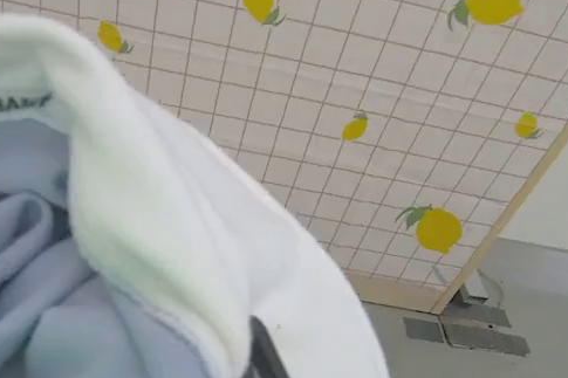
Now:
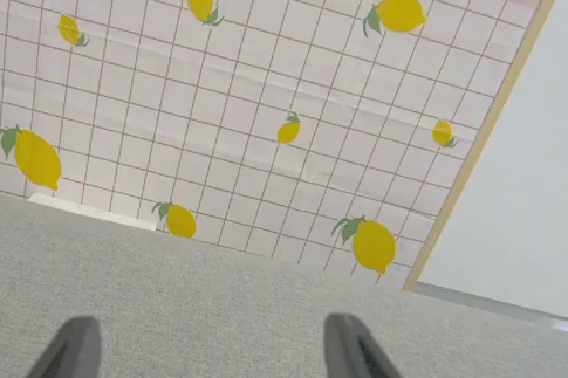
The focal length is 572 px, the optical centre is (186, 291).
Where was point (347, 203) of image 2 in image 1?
[414, 193]
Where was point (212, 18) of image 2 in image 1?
[272, 17]
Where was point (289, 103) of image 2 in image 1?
[358, 101]
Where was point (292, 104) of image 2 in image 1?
[360, 102]
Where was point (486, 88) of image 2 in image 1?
out of view
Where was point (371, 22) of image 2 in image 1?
[459, 15]
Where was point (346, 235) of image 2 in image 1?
[410, 222]
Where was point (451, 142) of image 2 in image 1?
[535, 133]
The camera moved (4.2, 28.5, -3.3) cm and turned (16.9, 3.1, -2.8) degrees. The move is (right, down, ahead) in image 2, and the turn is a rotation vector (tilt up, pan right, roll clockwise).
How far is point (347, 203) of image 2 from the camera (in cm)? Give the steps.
In image 1: (414, 193)
Lens distortion: small
With the camera's turn undone = (414, 193) rotated by (-16.9, -3.1, 2.8) degrees = (378, 374)
Parallax in y = 374 - 203 = 171 px
Pixels from centre = 374 - 291 = 83 px
Depth = (focal length · move down - pixels from centre · move ahead) / parallax = (572 · 28.5 - 83 · (-3.3)) / 171 = (16302 - (-273.9)) / 171 = 16575.9 / 171 = 96.9 cm
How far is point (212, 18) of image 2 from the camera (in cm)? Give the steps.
In image 1: (272, 17)
Lens distortion: small
With the camera's turn undone = (272, 17) rotated by (-16.9, -3.1, 2.8) degrees = (242, 208)
Parallax in y = 208 - 18 = 190 px
Pixels from centre = 208 - 291 = -83 px
Depth = (focal length · move down - pixels from centre · move ahead) / parallax = (572 · 28.5 - (-83) · (-3.3)) / 190 = (16302 - 273.9) / 190 = 16028.1 / 190 = 84.4 cm
